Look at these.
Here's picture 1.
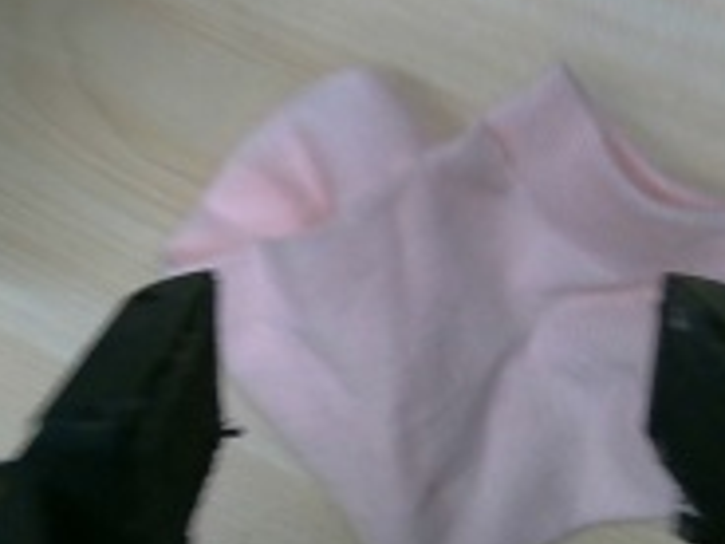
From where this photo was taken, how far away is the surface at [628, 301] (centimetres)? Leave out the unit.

16.8

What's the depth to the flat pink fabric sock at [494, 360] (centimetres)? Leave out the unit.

17.1

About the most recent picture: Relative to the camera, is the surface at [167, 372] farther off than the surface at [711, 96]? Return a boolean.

false

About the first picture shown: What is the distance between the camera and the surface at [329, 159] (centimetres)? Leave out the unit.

17.4

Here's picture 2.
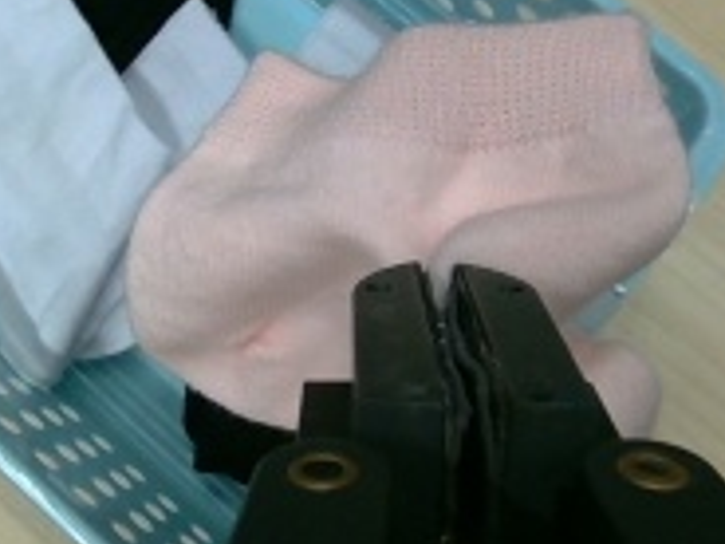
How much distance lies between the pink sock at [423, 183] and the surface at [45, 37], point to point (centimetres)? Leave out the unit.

23.5

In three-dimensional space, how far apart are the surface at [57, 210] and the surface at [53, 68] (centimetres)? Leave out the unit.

5.4

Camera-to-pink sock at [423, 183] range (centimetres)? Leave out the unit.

12.5

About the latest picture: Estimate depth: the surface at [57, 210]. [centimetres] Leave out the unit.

29.2

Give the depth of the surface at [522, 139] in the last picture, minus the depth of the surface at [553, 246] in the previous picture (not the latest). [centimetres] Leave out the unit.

-4.2

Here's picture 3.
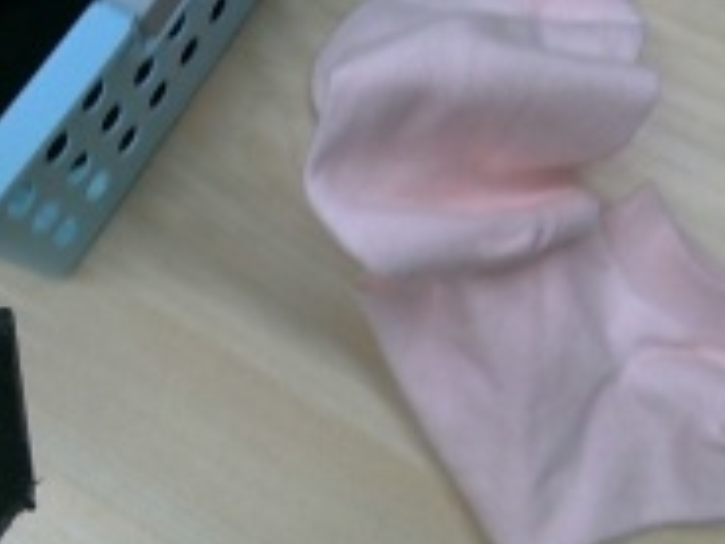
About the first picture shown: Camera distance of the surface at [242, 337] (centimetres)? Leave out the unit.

17.7

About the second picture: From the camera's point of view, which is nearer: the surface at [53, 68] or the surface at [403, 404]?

surface at [403, 404]

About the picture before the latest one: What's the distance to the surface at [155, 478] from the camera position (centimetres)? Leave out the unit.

29.5

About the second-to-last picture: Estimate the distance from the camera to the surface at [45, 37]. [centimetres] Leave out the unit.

31.1

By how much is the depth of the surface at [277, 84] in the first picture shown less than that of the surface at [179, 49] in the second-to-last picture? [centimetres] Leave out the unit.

13.5

